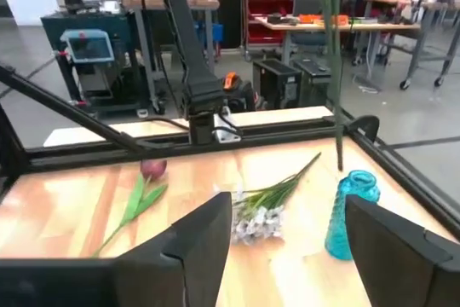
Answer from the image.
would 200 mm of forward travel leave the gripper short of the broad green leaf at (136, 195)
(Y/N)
Y
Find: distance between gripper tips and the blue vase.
262 mm
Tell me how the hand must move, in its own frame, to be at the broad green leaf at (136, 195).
233 mm to the left; 179 mm down; 325 mm forward
